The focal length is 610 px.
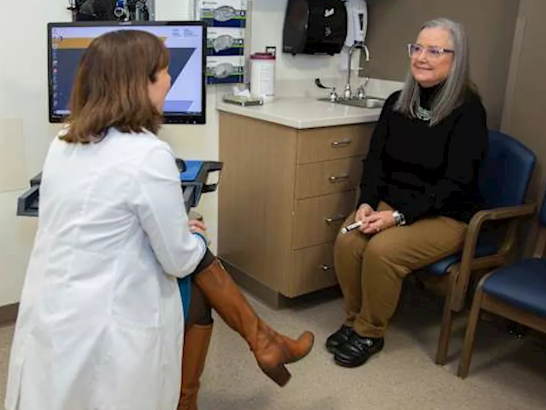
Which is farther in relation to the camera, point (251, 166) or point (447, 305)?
point (251, 166)

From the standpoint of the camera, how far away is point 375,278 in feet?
7.77

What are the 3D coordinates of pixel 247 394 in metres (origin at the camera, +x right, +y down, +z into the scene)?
(-0.10, 0.70, 2.23)

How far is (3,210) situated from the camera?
255 centimetres

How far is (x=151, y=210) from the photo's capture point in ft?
4.52

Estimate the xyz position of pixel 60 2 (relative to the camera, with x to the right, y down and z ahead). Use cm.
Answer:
(-85, -81, 247)

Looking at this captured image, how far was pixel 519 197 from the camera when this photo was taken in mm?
2499

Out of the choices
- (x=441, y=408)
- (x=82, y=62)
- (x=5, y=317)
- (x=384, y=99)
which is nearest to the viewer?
(x=82, y=62)

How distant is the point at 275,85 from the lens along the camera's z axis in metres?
3.23

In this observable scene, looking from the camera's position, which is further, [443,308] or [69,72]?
[443,308]

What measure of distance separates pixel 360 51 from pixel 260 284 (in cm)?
145

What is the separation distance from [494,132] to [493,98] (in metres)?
0.28

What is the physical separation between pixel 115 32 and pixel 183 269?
59 centimetres

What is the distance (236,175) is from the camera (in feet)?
9.81

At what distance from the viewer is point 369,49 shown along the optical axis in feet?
11.4

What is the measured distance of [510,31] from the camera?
277 centimetres

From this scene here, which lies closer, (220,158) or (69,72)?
(69,72)

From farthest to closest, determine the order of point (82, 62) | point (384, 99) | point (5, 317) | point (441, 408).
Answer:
point (384, 99), point (5, 317), point (441, 408), point (82, 62)

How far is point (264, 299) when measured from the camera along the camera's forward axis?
2995mm

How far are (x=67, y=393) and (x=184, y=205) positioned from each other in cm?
52

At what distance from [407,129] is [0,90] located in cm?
164

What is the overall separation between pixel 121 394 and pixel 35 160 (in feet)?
4.77

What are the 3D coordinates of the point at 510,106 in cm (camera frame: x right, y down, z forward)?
(105, -43, 269)
